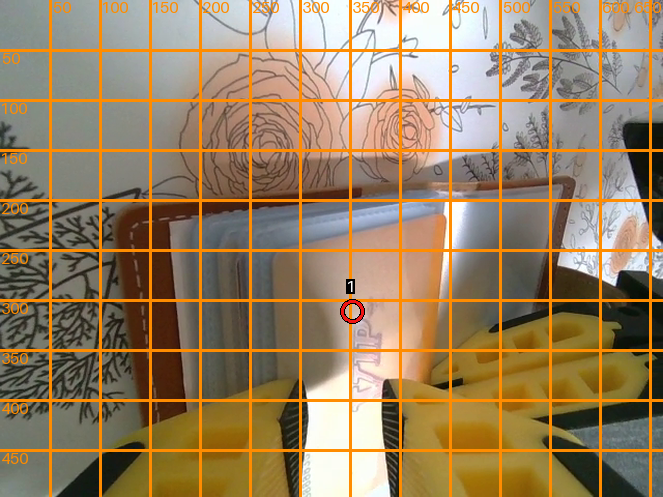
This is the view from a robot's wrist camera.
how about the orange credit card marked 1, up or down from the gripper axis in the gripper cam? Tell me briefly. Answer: The answer is up.
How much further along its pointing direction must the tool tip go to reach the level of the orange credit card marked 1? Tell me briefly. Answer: I'd say 1.1 cm.
